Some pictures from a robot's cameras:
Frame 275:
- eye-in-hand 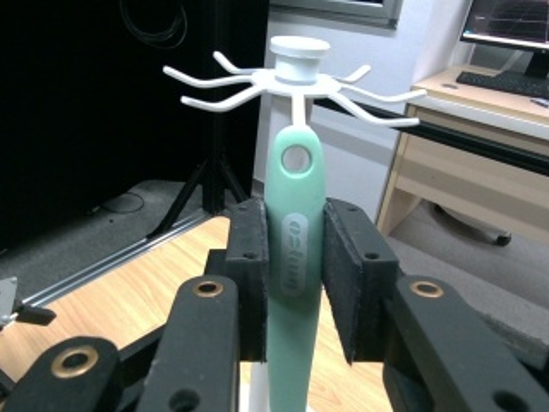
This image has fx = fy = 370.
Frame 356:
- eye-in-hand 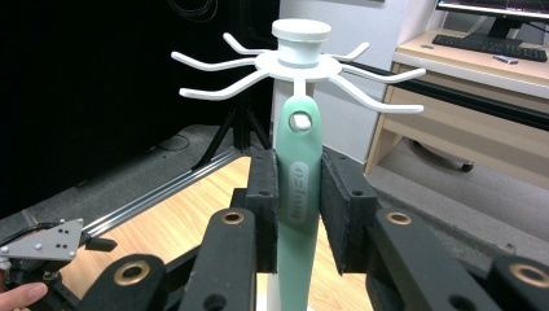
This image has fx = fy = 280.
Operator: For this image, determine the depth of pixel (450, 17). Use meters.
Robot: 1.64 m
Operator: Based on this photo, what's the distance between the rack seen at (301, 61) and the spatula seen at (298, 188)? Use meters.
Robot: 0.06 m
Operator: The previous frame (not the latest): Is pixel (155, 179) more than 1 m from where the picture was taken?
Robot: yes
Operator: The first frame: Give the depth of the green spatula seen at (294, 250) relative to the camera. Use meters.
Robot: 0.11 m
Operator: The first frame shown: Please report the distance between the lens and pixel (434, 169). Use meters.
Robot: 1.43 m
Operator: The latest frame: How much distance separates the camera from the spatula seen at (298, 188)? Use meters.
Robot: 0.11 m
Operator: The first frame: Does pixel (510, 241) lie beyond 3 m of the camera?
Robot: no
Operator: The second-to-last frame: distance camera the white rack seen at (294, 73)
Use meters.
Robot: 0.16 m
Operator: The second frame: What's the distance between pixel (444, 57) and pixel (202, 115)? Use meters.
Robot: 1.38 m
